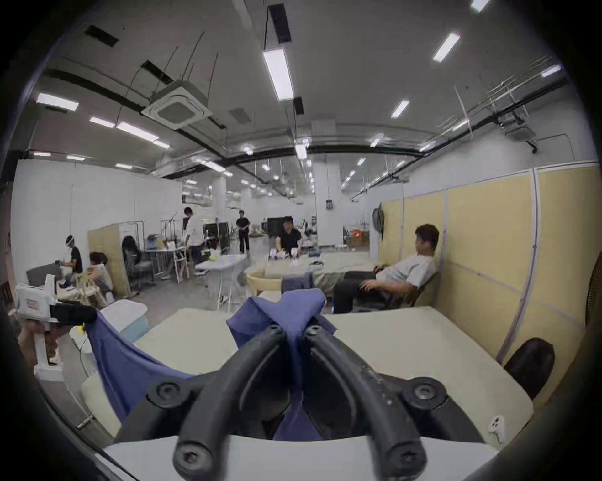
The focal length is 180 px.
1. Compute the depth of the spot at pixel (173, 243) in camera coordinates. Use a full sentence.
The spot at pixel (173, 243) has a depth from the camera of 3.17 m.
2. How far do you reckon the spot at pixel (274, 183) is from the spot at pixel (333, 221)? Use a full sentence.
The distance of the spot at pixel (274, 183) from the spot at pixel (333, 221) is about 3.85 m.
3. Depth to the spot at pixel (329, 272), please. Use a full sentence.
The distance from the camera to the spot at pixel (329, 272) is 2.12 m.
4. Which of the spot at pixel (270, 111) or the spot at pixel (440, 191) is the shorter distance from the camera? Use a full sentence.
Comparing how far the spot at pixel (270, 111) and the spot at pixel (440, 191) are from the camera, the nearer is the spot at pixel (440, 191).
